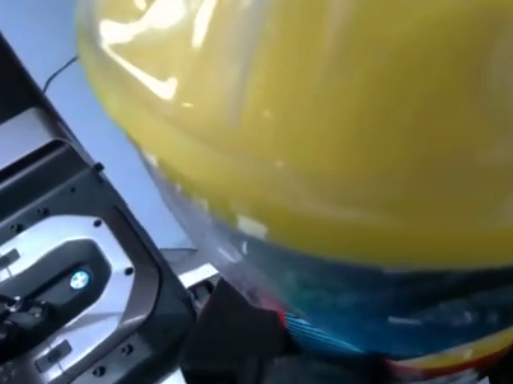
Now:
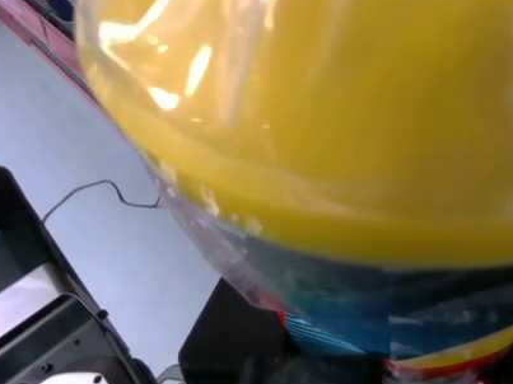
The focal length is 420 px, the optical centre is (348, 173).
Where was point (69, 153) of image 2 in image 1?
[68, 14]
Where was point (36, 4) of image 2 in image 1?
out of view
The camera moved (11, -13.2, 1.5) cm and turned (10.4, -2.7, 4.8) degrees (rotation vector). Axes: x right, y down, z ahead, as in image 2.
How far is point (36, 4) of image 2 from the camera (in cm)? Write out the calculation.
Match in image 1: out of view, so can't triangulate
Depth by eye ≈ 53.7 cm
